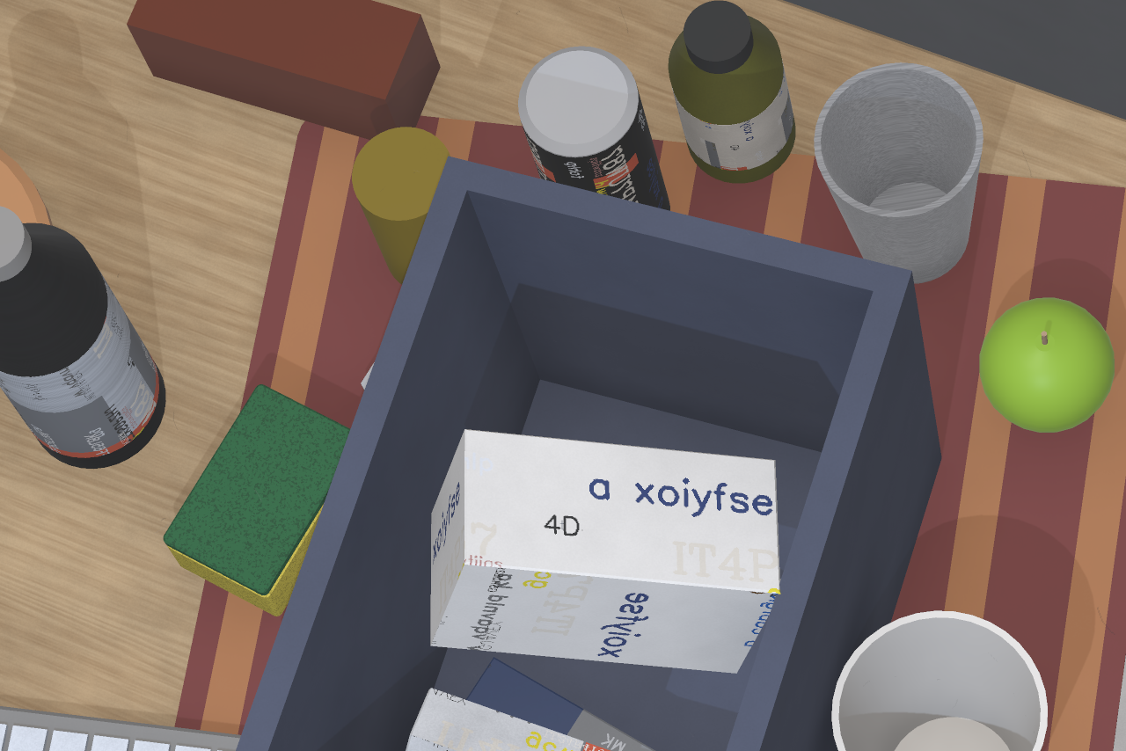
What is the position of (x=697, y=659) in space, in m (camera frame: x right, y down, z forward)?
(0.054, 0.115, 1.782)

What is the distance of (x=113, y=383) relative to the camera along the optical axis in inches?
77.46

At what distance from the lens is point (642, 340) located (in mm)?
1921

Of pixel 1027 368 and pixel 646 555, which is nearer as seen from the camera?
pixel 646 555

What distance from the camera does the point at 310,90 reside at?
6.698 ft

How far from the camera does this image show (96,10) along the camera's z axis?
212.2 cm

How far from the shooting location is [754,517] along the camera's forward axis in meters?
1.748

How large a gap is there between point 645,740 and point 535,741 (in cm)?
14.1

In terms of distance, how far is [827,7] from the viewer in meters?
2.818

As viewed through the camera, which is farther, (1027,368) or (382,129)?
(382,129)

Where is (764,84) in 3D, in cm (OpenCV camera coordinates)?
(9.0, -13.0, 196.8)

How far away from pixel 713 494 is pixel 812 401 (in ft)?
0.607

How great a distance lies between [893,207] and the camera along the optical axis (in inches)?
79.60

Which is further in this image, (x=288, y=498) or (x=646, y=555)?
(x=288, y=498)

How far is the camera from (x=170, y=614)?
2004 millimetres

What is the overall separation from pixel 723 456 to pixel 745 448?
0.760 ft

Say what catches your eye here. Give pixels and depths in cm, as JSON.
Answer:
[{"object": "sponge", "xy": [259, 500], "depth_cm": 197.6}, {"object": "bottle", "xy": [732, 94], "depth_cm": 196.4}]

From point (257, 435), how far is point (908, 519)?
297mm
